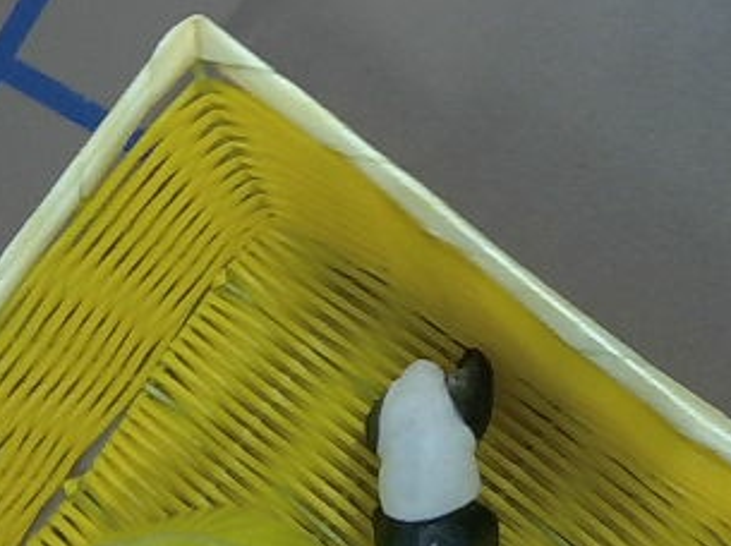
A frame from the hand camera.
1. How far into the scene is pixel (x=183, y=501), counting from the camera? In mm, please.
It's 374 mm away.
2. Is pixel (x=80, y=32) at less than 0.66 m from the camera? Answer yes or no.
Yes
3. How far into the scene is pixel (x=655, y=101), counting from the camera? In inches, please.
Depth: 14.5 in.
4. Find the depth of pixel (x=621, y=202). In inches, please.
14.4 in.
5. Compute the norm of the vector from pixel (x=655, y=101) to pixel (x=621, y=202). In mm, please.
It's about 36 mm.
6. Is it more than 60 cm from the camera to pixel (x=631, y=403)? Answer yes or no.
No
